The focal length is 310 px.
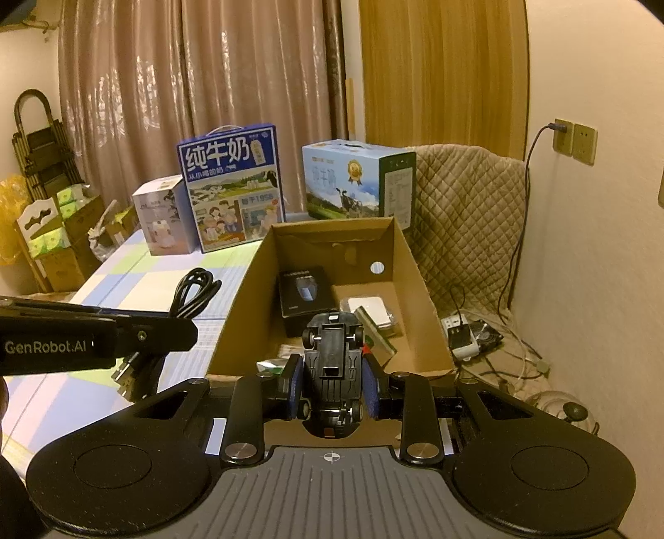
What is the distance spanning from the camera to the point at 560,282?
2.211 feet

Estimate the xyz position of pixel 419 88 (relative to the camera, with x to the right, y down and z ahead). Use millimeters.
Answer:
(231, -522, 674)

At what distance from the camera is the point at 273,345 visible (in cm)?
44.3

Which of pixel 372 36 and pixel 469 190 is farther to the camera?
pixel 469 190

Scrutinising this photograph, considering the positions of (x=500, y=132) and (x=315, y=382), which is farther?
(x=500, y=132)

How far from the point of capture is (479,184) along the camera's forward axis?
767 millimetres

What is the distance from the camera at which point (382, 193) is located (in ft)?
2.02

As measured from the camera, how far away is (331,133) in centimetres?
146.7

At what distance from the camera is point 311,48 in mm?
1197

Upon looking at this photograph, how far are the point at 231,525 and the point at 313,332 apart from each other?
0.375 ft

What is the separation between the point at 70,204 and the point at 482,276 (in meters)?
1.92

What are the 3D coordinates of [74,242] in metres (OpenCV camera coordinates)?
(-1.154, -0.201, 1.039)

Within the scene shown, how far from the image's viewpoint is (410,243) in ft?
2.64

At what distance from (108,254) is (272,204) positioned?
98.7 cm

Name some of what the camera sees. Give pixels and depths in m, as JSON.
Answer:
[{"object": "black toy car", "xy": [332, 365], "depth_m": 0.135}]

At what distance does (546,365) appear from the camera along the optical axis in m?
0.70

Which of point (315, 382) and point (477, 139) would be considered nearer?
point (315, 382)

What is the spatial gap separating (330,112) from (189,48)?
856 mm
